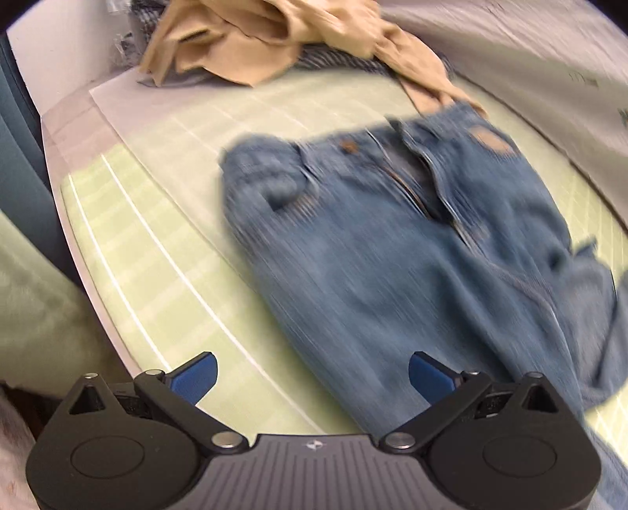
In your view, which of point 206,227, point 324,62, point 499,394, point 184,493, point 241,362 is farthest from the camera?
point 324,62

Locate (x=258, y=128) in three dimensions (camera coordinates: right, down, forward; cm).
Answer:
(-5.2, -14.7, 26.2)

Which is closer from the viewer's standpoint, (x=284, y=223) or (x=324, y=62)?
(x=284, y=223)

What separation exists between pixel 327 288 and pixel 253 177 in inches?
3.65

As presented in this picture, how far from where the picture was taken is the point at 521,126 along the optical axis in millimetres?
365

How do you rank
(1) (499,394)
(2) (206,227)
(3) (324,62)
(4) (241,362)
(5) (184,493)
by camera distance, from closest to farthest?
(5) (184,493)
(1) (499,394)
(4) (241,362)
(2) (206,227)
(3) (324,62)

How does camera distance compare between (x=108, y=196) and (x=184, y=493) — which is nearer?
(x=184, y=493)

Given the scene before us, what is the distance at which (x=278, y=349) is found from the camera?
16.8 cm

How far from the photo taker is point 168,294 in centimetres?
17.6

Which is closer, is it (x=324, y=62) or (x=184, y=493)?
(x=184, y=493)

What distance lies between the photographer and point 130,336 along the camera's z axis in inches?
6.32

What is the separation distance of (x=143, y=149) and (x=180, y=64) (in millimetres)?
180

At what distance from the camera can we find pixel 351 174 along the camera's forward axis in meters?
0.210

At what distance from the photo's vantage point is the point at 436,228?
194mm

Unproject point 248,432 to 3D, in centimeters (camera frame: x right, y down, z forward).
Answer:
(-3.5, 8.8, 14.4)

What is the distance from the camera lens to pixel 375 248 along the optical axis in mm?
183

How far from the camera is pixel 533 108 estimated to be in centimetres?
36.5

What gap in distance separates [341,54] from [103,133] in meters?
0.333

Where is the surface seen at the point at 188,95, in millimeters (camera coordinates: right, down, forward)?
(-152, -224, 289)

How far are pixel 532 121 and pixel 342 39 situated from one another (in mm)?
408

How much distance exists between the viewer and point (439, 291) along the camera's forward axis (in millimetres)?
172

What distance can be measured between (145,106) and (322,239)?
1.008 feet

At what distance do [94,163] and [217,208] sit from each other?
0.568ft
